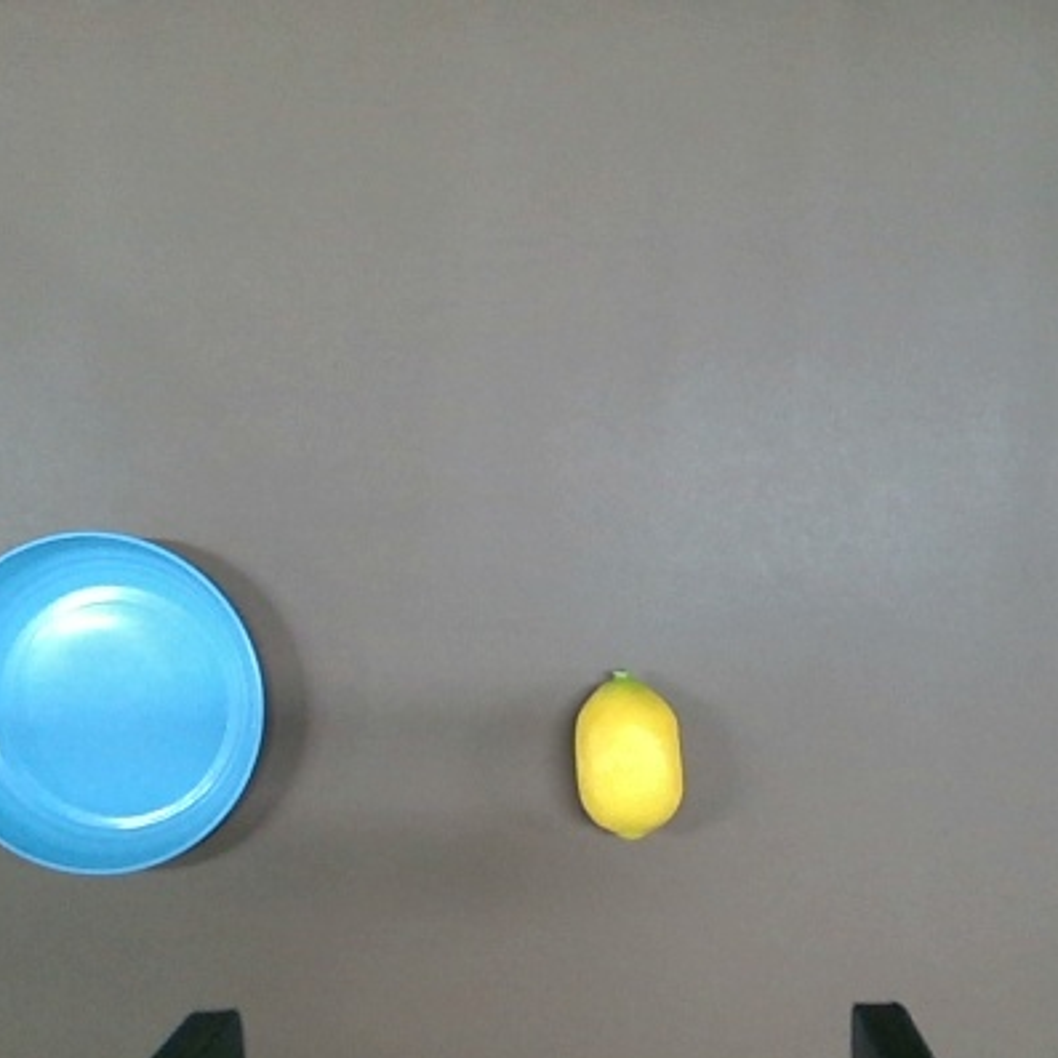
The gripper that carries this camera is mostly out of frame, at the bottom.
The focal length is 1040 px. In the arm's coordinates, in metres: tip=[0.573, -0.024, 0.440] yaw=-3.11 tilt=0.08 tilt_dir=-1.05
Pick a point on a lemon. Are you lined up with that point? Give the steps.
Lemon: pixel (632, 755)
Spot straight below the gripper: (619, 723)
Offset right in the image ~ 0.007 m
Offset up in the image ~ -0.016 m
Image right, in the arm's axes = (cos(yaw), sin(yaw)) = (cos(-3.11), sin(-3.11)) = (-1.000, -0.032)
Image up, in the arm's axes = (-sin(yaw), cos(yaw)) = (0.032, -1.000)
Move = offset right * image right + offset up * image up = 0.007 * (-1.000, -0.032) + (-0.016) * (0.032, -1.000) = (-0.008, 0.016) m
Goal = tip + move = (0.573, -0.024) + (-0.008, 0.016) = (0.565, -0.008) m
Distance to move = sqrt((-0.008)**2 + 0.016**2) = 0.018 m
Lined up (within 0.02 m)? 0.018 < 0.02, so yes
